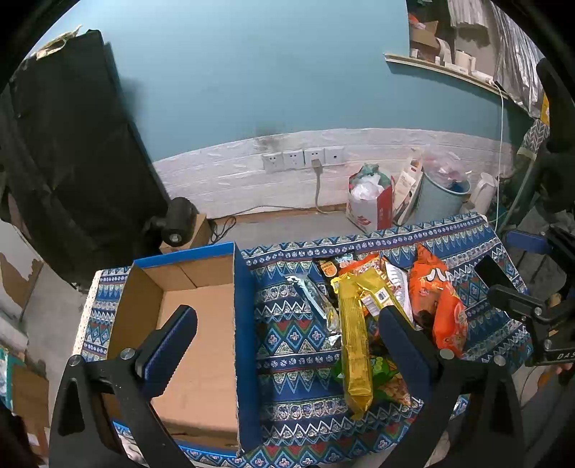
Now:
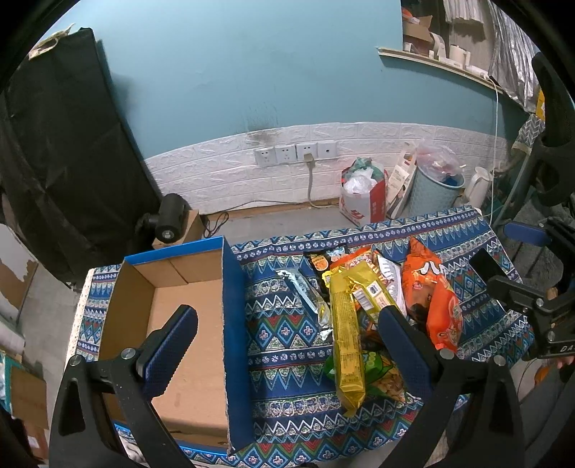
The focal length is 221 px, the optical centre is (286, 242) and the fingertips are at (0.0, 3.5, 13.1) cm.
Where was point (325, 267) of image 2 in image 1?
[334, 273]
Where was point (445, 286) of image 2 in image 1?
[451, 293]
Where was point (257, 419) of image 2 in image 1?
[265, 422]
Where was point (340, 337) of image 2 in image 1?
[348, 342]
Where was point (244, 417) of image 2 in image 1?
[252, 420]
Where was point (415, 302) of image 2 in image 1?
[422, 308]
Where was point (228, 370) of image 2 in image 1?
[239, 374]
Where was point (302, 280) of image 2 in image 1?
[311, 286]
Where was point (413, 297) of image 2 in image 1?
[419, 303]
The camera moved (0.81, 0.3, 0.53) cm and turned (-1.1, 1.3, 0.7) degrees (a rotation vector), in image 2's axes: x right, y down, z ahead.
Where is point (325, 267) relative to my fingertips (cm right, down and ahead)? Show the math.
Match in image 1: (334, 273)
Lens distortion: small
Corrected for the turn = (334, 273) rotated by (1.1, -1.3, -0.7) degrees = (329, 268)
Disparity in x = 329 - 325 = 4 px, too small to triangulate
Depth ≈ 37.8 cm
Right of the camera ≈ 6.9 cm
Down from the camera ≈ 4.2 cm
Offset = (right, down, depth) - fingertips = (6.9, 4.2, 37.8) - (0.0, 3.5, 13.1) = (6.9, 0.7, 24.7) cm
Is that point where the fingertips would close? no
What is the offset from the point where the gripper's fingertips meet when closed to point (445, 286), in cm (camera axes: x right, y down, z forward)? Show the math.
Match in image 1: (451, 293)
Lens distortion: too large to triangulate
Depth ≈ 24.5 cm
Right of the camera ≈ 22.3 cm
Down from the camera ≈ 6.1 cm
Offset = (right, down, depth) - fingertips = (22.3, 6.1, 24.5) - (0.0, 3.5, 13.1) = (22.3, 2.6, 11.4) cm
Is that point where the fingertips would close? no
